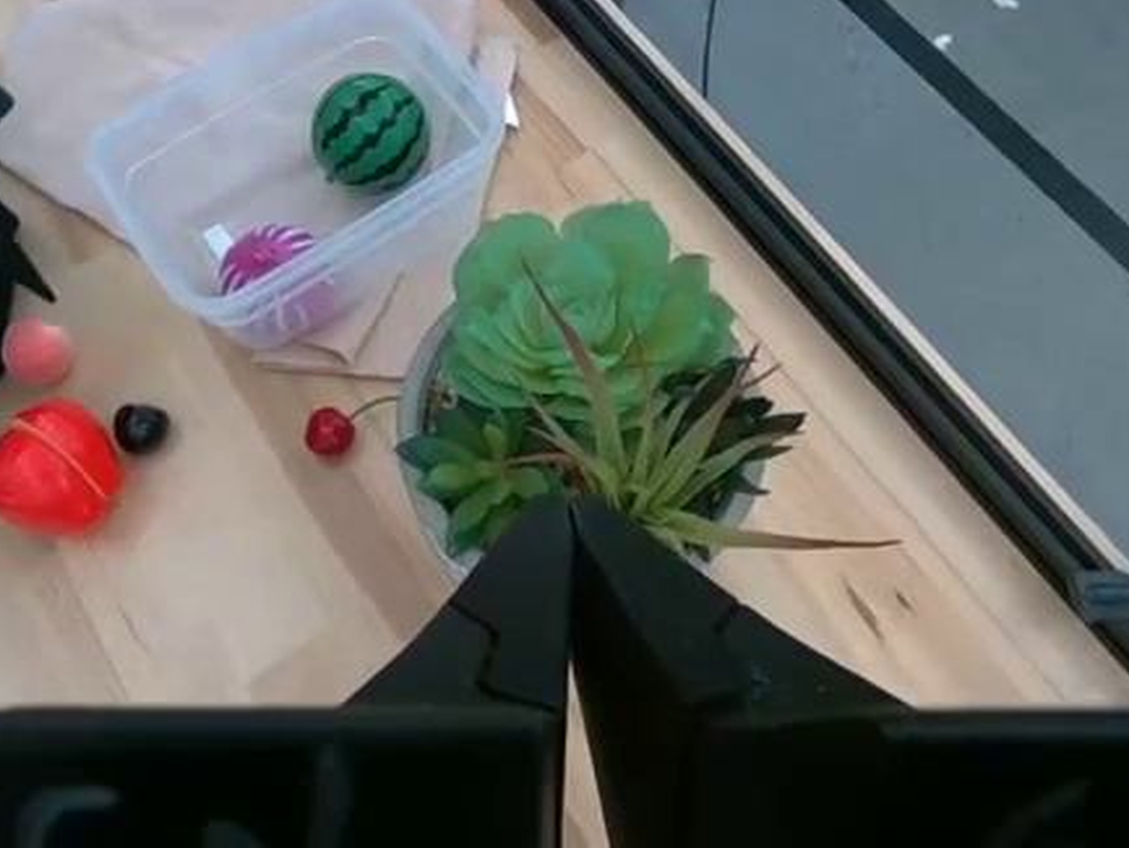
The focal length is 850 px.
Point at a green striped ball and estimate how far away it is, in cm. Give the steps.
Location: (371, 134)
Edges: (311, 133), (428, 133)
Apparent span = 428 - 311 = 117 px
Actual span ≈ 5.8 cm
Depth = focal length * actual span / apparent span = 850 * 5.8 / 117 = 42.1 cm
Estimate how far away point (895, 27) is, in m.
1.552
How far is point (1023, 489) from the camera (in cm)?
40.8
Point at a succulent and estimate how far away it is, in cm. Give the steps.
Location: (647, 317)
Edges: (457, 314), (731, 314)
Apparent span = 731 - 457 = 274 px
Actual span ≈ 9.0 cm
Depth = focal length * actual span / apparent span = 850 * 9.0 / 274 = 27.9 cm
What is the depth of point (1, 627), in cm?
38.5
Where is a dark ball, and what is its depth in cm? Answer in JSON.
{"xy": [139, 421], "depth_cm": 40.4}
